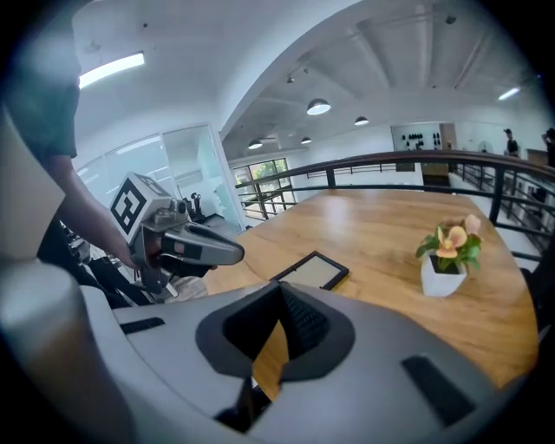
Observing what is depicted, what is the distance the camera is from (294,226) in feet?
1.822

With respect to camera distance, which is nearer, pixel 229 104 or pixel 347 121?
pixel 229 104

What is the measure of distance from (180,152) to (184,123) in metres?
0.768

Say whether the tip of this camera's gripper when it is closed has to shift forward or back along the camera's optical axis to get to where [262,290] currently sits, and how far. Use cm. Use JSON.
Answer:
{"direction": "back", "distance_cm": 1.9}

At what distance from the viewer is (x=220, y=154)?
7.476 ft

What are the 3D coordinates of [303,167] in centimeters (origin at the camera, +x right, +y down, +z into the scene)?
(25.5, -49.8, 126.3)

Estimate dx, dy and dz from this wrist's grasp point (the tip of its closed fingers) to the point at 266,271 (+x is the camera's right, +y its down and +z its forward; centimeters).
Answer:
(-2.4, 9.7, 23.4)

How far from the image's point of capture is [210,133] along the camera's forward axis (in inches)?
81.58

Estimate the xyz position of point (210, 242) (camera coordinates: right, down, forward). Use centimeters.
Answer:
(-8.7, 3.3, 15.6)

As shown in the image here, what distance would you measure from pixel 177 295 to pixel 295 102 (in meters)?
5.325

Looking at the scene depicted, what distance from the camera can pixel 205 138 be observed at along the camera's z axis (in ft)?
7.368

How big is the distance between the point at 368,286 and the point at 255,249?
1.192 ft

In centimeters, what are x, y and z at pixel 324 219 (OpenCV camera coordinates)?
(20.0, 1.2, 53.9)

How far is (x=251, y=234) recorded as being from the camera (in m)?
0.587

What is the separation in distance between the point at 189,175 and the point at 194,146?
0.796 meters

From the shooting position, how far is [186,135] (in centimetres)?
195.8

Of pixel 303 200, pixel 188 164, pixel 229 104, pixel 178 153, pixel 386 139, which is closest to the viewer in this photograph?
pixel 303 200

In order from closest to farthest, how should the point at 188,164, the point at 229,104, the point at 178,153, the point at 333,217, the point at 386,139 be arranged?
the point at 333,217 < the point at 229,104 < the point at 178,153 < the point at 188,164 < the point at 386,139

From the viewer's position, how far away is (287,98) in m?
3.056

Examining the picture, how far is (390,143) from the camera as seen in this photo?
3.523 m

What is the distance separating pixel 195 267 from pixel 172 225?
0.078 metres

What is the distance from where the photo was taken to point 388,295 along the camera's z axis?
0.588ft

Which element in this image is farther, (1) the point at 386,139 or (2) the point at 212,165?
(1) the point at 386,139

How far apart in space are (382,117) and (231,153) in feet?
18.480

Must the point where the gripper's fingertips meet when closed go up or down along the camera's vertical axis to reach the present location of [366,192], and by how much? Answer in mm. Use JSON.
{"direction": "up", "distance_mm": 204}

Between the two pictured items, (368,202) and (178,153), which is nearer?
(368,202)

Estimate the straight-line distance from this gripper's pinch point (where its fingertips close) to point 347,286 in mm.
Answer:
216
